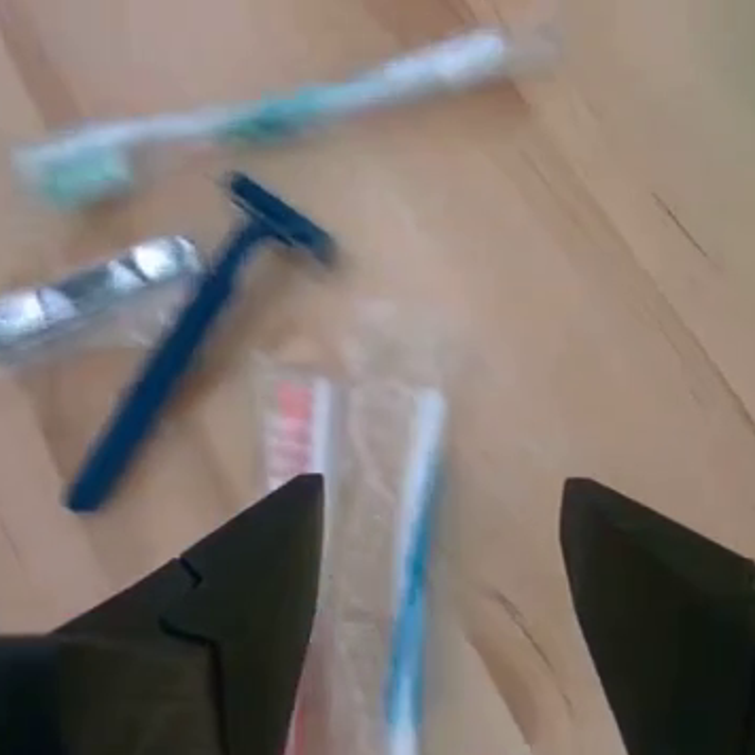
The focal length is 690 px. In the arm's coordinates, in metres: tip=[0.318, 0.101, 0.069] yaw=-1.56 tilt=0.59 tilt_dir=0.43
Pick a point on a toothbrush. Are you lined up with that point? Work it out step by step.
Toothbrush: at (73, 168)
Where the gripper would land: (508, 501)
Error right in the picture ≈ -0.136 m
Error up in the picture ≈ 0.106 m
Picture right, in the arm's axes = (cos(yaw), sin(yaw)) = (cos(-1.56), sin(-1.56)) = (0.011, -1.000)
Picture up, in the arm's axes = (-sin(yaw), cos(yaw)) = (1.000, 0.011)
Move = error right · picture right + error up · picture up = -0.136 · (0.011, -1.000) + 0.106 · (1.000, 0.011) = (0.105, 0.137) m
New position = tip + move = (0.318, 0.101) + (0.105, 0.137) = (0.423, 0.238) m
Length of the move = √(0.105² + 0.137²) = 0.173 m
Lined up (within 0.02 m)? 0.173 ≥ 0.02, so no
